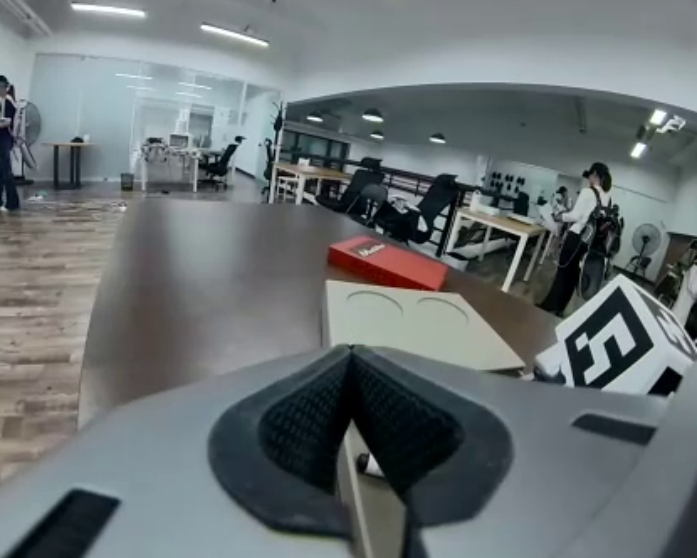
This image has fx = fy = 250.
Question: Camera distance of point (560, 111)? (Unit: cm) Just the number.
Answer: 289.1

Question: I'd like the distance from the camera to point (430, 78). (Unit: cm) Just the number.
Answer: 216.0

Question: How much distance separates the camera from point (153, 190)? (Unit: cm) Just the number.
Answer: 312.1

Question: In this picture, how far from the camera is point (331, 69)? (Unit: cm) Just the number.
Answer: 321.0

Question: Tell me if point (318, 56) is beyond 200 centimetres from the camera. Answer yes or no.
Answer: yes

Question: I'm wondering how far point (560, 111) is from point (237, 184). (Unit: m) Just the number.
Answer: 6.220

